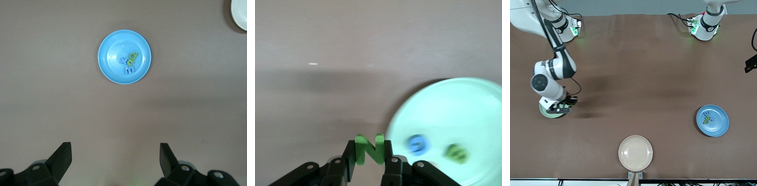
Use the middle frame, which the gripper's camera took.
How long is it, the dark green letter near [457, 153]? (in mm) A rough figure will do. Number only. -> 34
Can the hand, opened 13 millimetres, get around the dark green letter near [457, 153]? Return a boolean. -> False
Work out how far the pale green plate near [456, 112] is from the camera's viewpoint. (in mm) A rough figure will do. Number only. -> 221
